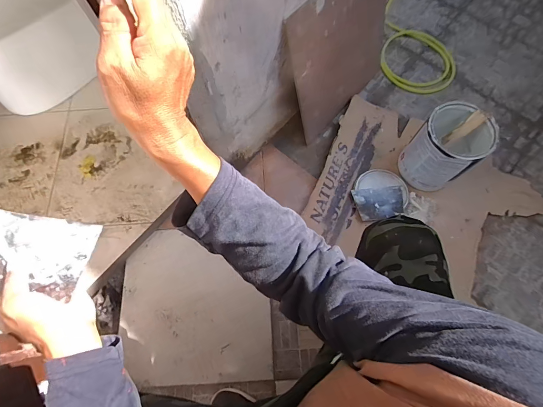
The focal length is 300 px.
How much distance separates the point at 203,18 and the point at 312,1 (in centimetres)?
32.9

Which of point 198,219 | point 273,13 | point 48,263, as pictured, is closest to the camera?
point 198,219

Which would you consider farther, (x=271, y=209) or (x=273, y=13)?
(x=273, y=13)

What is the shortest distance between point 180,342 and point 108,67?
2.465 feet

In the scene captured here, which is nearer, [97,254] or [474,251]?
[97,254]

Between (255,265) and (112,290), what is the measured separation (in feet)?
2.230

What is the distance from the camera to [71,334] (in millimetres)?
350

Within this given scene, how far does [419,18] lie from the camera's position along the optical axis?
1233 mm

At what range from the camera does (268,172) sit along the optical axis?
950 mm

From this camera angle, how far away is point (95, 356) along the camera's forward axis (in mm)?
361

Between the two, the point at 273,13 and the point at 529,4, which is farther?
the point at 529,4

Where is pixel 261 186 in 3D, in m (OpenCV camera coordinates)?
(-0.030, -0.053, 0.935)

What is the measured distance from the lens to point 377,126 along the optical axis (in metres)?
1.014

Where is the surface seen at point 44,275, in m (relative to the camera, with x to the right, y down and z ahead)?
(-0.277, 0.088, 0.365)

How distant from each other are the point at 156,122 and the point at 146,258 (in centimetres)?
70.8

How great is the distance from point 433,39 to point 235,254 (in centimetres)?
126.8

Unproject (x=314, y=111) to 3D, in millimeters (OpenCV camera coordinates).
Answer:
(131, -283, 915)

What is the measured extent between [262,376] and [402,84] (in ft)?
3.497

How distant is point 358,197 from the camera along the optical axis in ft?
2.963

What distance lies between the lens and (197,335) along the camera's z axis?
0.801 meters

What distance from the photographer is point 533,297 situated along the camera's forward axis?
3.062 feet

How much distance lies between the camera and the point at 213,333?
801 millimetres

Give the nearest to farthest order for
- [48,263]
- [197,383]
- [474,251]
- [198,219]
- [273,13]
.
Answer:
[198,219] < [48,263] < [273,13] < [197,383] < [474,251]
